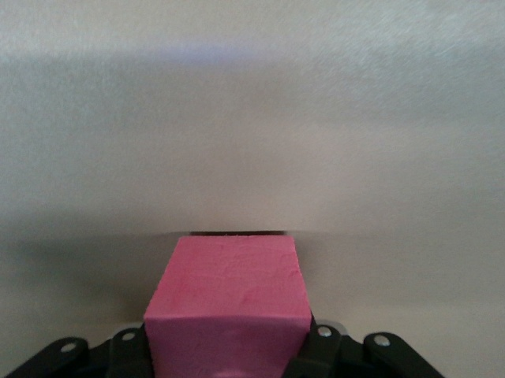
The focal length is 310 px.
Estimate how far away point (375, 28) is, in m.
0.129
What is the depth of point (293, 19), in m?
0.128
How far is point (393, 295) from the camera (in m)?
0.182
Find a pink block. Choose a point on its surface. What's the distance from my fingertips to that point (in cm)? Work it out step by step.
Where the fingertips would meet: pixel (234, 301), depth ~ 16.4 cm
Pink block: pixel (226, 315), depth ~ 10.6 cm
Ahead = object depth - fingertip depth = 10.6 - 16.4 = -5.8 cm
Right of the fingertips ~ 0.1 cm
Down from the fingertips ~ -1.6 cm
Straight-line distance = sqrt(ahead**2 + right**2 + down**2) = sqrt((-5.8)**2 + 0.1**2 + (-1.6)**2) = 6.0 cm
